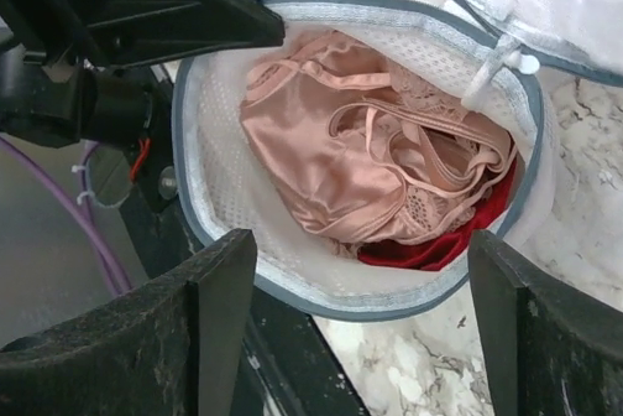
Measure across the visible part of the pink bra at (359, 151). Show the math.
True span ≈ 13.3 cm
Edge pixels: (249, 85), (469, 217)
Span in pixels = √((469 − 249)² + (217 − 85)²) = 257 px
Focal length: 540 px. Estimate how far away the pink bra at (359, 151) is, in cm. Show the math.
Distance = focal length × true span / span in pixels = 540 × 13.3 / 257 = 27.9 cm
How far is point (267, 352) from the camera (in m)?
0.405
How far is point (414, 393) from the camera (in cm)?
34.2
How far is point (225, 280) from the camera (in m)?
0.119
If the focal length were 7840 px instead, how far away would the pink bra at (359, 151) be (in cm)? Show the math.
Distance = focal length × true span / span in pixels = 7840 × 13.3 / 257 = 405.7 cm
